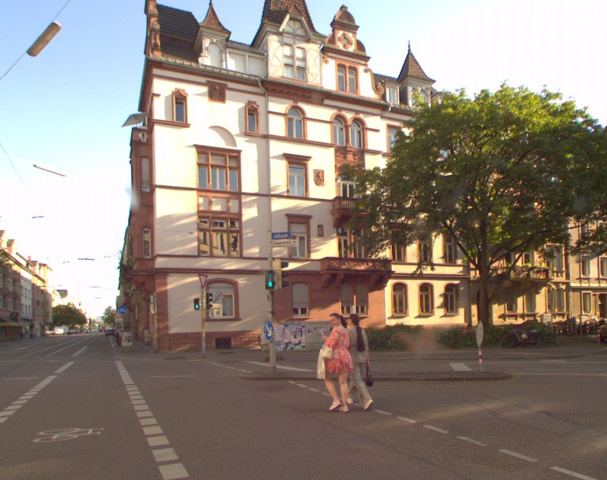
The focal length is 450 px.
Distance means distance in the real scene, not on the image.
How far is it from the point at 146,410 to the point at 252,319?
20.7 metres

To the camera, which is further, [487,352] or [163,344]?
[163,344]

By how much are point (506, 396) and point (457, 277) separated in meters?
28.0

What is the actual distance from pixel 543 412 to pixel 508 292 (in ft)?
109

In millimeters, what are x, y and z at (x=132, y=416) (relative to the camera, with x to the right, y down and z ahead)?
(-2889, 2924, 7365)

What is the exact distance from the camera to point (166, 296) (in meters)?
26.6

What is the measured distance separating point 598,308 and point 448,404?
137 feet

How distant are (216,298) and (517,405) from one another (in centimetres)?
1739

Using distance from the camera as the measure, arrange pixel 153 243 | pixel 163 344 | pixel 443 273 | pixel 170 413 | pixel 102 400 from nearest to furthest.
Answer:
pixel 170 413 → pixel 102 400 → pixel 163 344 → pixel 153 243 → pixel 443 273

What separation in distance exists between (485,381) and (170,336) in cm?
2003

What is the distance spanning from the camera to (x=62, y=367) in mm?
18238

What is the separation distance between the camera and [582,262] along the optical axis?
1630 inches

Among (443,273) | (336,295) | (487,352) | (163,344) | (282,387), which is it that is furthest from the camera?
(443,273)

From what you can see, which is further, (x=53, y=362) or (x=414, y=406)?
(x=53, y=362)

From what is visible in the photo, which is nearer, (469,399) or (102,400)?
(469,399)

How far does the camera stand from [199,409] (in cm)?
780

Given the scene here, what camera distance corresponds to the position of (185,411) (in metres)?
7.75

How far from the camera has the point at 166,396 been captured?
9458 millimetres

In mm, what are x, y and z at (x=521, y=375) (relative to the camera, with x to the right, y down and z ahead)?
(5702, 3445, 11401)

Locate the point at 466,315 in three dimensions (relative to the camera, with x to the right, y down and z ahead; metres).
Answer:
(12.92, 5.87, 35.26)

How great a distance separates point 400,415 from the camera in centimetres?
694

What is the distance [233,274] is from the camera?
93.3 ft

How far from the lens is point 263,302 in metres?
29.0
